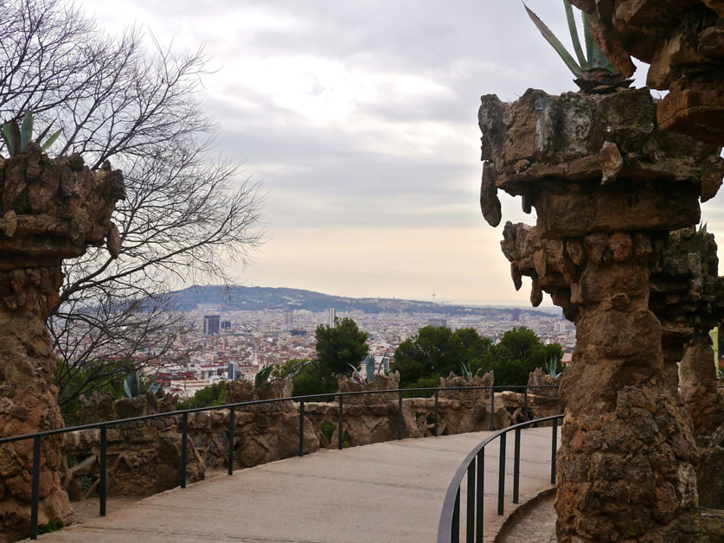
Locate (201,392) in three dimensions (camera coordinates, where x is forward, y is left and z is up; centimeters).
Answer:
(2811, 562, -422)

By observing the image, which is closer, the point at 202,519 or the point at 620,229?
the point at 620,229

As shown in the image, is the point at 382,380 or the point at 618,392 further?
the point at 382,380

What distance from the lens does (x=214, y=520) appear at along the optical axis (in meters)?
7.13

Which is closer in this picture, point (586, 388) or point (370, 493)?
point (586, 388)

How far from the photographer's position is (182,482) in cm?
867

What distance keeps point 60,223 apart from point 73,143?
8.15 meters

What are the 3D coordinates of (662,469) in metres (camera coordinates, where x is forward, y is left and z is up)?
(5.25, -2.00, -1.32)

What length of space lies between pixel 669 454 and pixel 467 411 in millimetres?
9562

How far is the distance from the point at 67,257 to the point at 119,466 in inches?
139

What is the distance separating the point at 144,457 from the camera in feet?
33.6

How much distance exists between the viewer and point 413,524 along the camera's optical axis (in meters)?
7.13

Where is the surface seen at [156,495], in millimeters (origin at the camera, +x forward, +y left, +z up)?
(8217, 2098, -2291)

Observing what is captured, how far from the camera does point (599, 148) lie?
537cm

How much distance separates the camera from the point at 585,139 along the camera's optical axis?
5408 mm

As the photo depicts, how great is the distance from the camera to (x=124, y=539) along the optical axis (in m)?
6.45

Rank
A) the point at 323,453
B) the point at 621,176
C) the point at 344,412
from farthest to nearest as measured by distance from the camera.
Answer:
the point at 344,412, the point at 323,453, the point at 621,176

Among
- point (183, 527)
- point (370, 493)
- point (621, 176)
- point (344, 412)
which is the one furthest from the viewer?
point (344, 412)

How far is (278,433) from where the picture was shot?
11.5 meters

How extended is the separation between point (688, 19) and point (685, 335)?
712 centimetres

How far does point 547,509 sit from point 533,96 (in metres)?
4.94

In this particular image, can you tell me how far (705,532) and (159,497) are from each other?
5.29 m

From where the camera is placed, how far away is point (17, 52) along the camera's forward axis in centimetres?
1461
